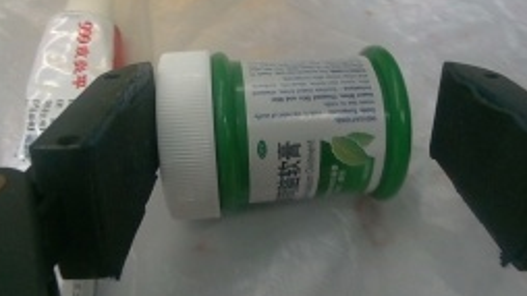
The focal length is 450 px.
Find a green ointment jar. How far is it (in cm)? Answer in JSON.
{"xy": [285, 131], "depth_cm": 9.1}
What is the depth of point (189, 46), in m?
0.15
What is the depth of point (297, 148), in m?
0.10
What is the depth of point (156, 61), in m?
0.14
